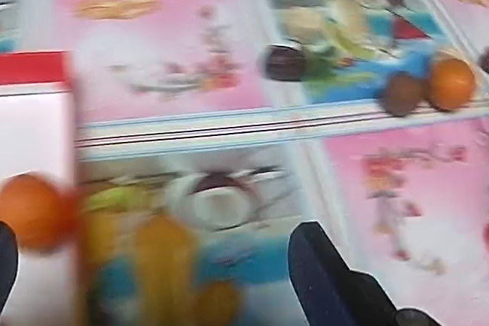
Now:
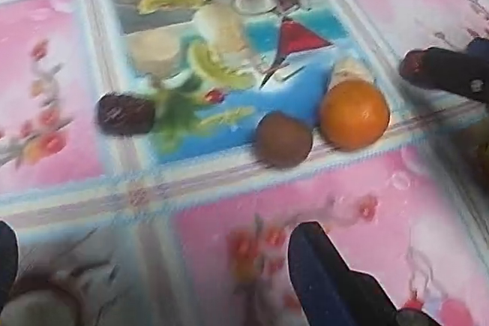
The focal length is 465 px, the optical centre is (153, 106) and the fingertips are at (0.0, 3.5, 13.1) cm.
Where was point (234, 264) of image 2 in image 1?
[368, 178]
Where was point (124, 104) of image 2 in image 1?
[289, 53]
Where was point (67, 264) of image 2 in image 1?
[244, 167]
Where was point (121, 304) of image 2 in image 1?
[287, 198]
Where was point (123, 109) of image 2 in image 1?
[287, 57]
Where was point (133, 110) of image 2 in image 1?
[294, 59]
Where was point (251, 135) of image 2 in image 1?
[376, 92]
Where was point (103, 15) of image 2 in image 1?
out of view
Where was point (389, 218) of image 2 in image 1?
[474, 163]
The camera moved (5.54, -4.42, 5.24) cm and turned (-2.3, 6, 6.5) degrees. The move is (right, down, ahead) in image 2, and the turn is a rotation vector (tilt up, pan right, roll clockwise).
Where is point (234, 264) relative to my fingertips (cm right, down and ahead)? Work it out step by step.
Match in image 1: (368, 178)
Lens distortion: significant, but it mostly cancels in the depth
Corrected for the turn = (368, 178) rotated by (2.3, -6, -6.5) degrees = (316, 135)
Shift in y = 135 − 264 = -129 px
Pixels from centre = 135 − 106 = 29 px
Depth = (focal length × move down − pixels from centre × move ahead) / shift = (465 × (-4.42) − 29 × 5.24) / (-129) = (-2055.3 − 151.96) / (-129) = -2207.26 / (-129) = 17.1 cm
Right of the camera ≈ 3.1 cm
Down from the camera ≈ 6.1 cm
From the fingertips = (right, down, depth) − fingertips = (3.1, 6.1, 17.1) − (0.0, 3.5, 13.1) = (3.1, 2.6, 4.0) cm
Is that point where the fingertips would close? no
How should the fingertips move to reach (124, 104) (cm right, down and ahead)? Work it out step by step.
Match in image 1: (289, 53)
Lens distortion: small
Corrected for the turn = (289, 53) rotated by (2.3, -6, -6.5) degrees = (231, 23)
Shift in x = 231 − 124 = 107 px
Pixels from centre = 231 − 153 = 78 px
Depth = (focal length × move right − pixels from centre × move ahead) / shift = (465 × 5.54 − 78 × 5.24) / 107 = (2576.1 − 408.72) / 107 = 2167.38 / 107 = 20.3 cm
Right of the camera = (x − centre x) × depth / focal length = (124 − 153) × 20.3 / 465 = -1.3 cm
Down from the camera = (y − centre y) × depth / focal length = (104 − 106) × 20.3 / 465 = -0.1 cm
From the fingertips = (right, down, depth) − fingertips = (-1.3, -0.1, 20.3) − (0.0, 3.5, 13.1) = (-1.3, -3.6, 7.2) cm
Is that point where the fingertips would close? no
